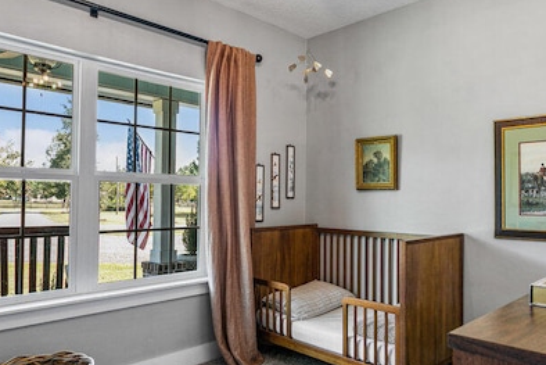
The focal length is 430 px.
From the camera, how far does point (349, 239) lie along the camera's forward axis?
3542mm

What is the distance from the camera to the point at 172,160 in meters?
3.22

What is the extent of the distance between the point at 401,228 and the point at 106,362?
2.28 metres

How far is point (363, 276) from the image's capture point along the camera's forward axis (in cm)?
338

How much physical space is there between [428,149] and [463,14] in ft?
3.14

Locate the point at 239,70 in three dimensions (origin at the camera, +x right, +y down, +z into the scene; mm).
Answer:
(-254, -857, 3380)

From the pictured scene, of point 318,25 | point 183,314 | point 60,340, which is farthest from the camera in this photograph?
point 318,25

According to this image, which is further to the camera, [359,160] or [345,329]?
[359,160]

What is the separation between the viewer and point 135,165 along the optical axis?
3.03m

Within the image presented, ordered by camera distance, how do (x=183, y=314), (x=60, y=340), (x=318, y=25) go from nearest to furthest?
1. (x=60, y=340)
2. (x=183, y=314)
3. (x=318, y=25)

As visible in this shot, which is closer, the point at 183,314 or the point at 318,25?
the point at 183,314

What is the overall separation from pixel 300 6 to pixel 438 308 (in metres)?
2.47

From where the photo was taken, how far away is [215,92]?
3.21 m

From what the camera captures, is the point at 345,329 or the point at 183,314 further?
the point at 183,314

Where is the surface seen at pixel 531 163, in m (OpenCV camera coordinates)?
(1.65, -0.12, 2.64)

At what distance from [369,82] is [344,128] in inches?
17.0

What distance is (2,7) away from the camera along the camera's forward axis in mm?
2443

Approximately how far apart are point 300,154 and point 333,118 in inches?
17.7

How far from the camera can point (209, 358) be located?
3180mm

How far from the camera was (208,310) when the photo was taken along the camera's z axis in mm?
3229

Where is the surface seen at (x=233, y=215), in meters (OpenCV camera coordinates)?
(-0.29, 0.26, 3.21)

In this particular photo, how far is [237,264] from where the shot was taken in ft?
10.5

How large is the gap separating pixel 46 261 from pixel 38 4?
1489 mm
